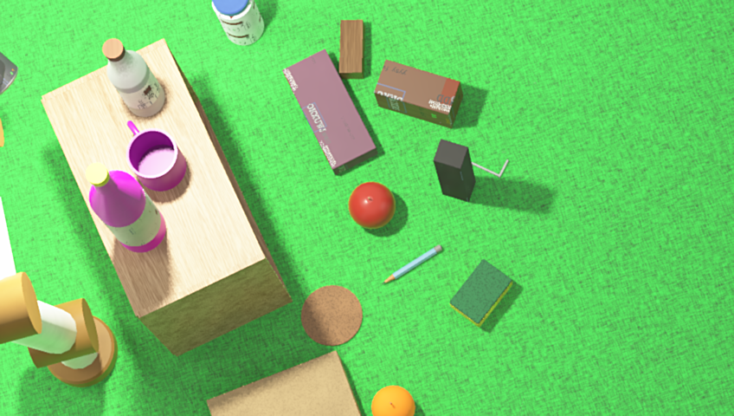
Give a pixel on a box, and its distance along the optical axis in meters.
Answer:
(418, 94), 3.541 meters

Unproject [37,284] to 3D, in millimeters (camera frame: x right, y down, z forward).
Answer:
(-545, 127, 3607)

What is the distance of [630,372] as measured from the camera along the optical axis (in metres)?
3.461

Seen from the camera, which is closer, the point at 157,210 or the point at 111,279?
the point at 157,210

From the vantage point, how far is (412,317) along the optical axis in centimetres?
352.3

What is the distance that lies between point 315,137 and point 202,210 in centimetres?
37.9

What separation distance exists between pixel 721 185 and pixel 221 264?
84.0cm

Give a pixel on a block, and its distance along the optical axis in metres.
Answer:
(351, 49), 3.619 metres

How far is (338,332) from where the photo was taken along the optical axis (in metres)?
3.526

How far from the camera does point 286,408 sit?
11.338 feet

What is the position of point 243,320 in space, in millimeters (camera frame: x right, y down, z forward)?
(-200, 181, 3526)

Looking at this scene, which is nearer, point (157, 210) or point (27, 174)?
point (157, 210)

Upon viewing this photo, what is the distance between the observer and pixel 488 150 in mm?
3584

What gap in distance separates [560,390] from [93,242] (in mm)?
811

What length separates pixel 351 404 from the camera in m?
3.446

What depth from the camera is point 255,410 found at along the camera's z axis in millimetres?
3461

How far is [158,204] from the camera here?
10.866 ft

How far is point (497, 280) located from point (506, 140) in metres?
0.245
